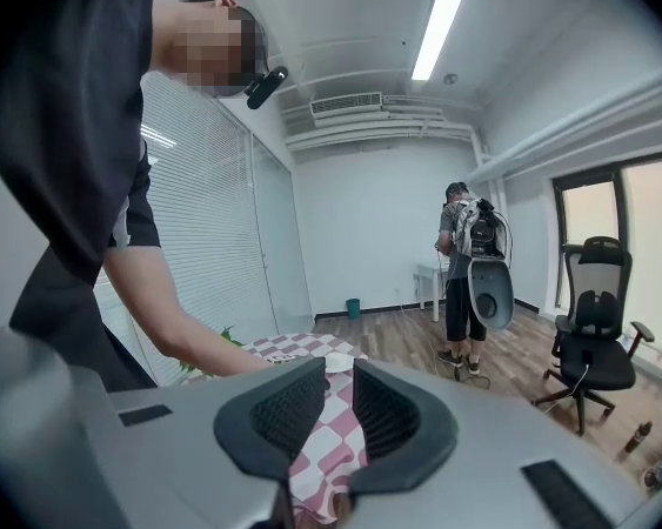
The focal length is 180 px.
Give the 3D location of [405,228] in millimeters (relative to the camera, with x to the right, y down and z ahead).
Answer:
(1151, -572, 2621)

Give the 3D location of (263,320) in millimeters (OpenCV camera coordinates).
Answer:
(-562, 459, 1397)

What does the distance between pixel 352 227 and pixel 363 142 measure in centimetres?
145.0

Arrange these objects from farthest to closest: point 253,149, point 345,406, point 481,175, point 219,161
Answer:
point 481,175
point 253,149
point 219,161
point 345,406

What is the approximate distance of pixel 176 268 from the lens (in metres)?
0.706

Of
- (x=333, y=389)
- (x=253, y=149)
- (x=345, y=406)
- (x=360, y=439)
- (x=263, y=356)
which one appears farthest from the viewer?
(x=253, y=149)

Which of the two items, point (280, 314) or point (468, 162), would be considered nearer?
point (280, 314)

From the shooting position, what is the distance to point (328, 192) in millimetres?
2719

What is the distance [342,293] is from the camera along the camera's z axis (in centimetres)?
282.9

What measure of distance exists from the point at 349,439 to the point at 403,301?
106.18 inches

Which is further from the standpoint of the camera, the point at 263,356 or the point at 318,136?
the point at 318,136

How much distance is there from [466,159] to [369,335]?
330.0 centimetres

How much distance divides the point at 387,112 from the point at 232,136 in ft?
6.516

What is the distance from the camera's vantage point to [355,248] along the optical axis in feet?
8.997

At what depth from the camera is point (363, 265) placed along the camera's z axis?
275.3 cm

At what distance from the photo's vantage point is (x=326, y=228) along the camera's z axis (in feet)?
9.055

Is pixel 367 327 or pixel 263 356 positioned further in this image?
pixel 367 327

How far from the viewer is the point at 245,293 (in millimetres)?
1221

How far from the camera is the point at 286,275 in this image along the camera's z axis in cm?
200.9

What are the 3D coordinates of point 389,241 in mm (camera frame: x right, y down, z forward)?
(912, -364, 2670)

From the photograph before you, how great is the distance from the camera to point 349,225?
2.720m

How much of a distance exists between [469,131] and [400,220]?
1.876 meters

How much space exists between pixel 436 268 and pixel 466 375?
135.0 cm
